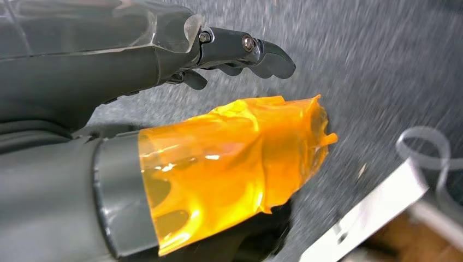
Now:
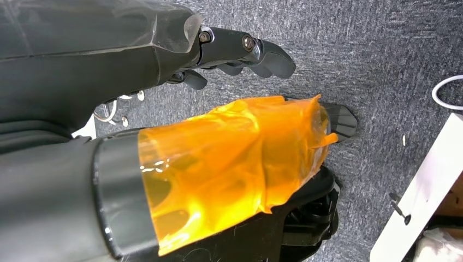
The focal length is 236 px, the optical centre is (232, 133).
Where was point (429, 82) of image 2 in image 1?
[402, 125]
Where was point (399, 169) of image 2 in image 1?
[351, 191]
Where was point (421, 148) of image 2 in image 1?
[374, 179]
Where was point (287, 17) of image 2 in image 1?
[298, 19]
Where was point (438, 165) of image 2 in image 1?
[382, 200]
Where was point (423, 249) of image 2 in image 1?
[347, 261]
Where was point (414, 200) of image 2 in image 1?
[353, 222]
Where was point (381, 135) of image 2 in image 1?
[346, 158]
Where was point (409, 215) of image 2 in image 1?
[345, 235]
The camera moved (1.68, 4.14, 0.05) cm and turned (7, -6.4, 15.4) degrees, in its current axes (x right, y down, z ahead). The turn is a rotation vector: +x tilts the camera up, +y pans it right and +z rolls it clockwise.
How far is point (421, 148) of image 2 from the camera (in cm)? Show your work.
Same point in image 1: (374, 179)
Lens distortion: small
Corrected for the turn = (374, 179) rotated by (-7, 6.4, -15.4) degrees = (429, 167)
Parallax in y = 167 - 148 = 19 px
Pixels from centre = 167 - 133 = 34 px
Depth = (focal length · move down - pixels from centre · move ahead) / parallax = (236 · 4.14 - 34 · 0.05) / 19 = (977.04 - 1.7) / 19 = 975.34 / 19 = 51.3 cm
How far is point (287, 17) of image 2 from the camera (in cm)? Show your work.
Same point in image 1: (298, 19)
Lens distortion: small
Corrected for the turn = (298, 19) rotated by (-7, 6.4, -15.4) degrees = (294, 33)
Parallax in y = 33 - 17 = 16 px
Pixels from centre = 33 - 133 = -100 px
Depth = (focal length · move down - pixels from centre · move ahead) / parallax = (236 · 4.14 - (-100) · 0.05) / 16 = (977.04 - (-5)) / 16 = 982.04 / 16 = 61.4 cm
